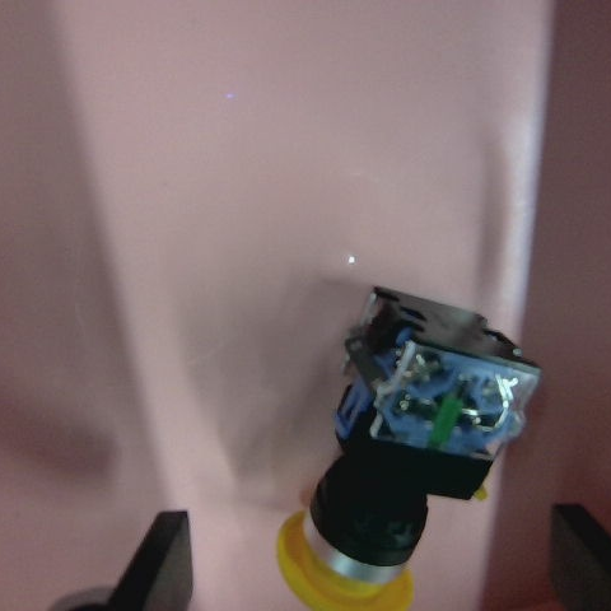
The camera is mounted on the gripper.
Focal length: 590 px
For pointing at the button at <434, 427>, the required shift in the wrist image is up.
The lateral correction needed for the button at <434, 427> is to the right.
The depth of the button at <434, 427> is 12.9 centimeters.
